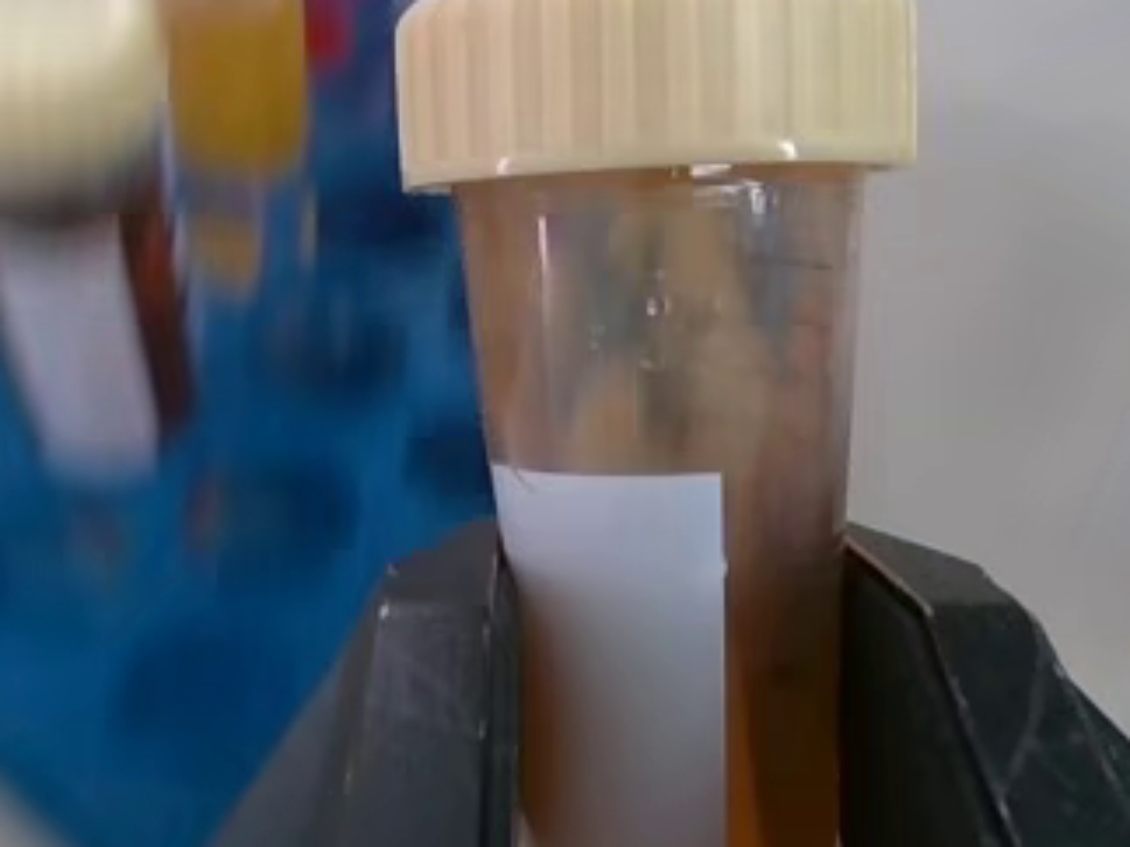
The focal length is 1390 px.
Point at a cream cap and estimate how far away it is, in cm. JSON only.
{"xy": [687, 57], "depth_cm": 7.8}
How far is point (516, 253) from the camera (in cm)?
8.4
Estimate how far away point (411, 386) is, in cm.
25.1
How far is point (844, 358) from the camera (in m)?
0.088
